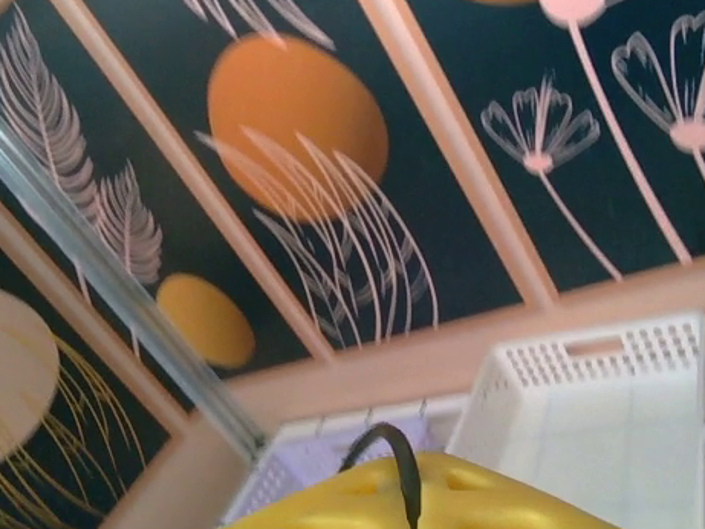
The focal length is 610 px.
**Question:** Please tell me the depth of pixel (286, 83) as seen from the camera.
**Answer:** 0.678 m

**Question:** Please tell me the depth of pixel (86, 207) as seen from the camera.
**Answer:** 0.922 m

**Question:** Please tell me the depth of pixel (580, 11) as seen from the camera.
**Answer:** 0.522 m

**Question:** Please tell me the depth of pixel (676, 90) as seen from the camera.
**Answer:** 0.526 m

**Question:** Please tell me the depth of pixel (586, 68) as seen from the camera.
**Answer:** 0.547 m

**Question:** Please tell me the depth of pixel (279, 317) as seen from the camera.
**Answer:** 0.901 m

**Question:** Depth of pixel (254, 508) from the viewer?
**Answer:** 0.778 m

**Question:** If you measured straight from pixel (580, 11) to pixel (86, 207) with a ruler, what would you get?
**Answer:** 0.731 m

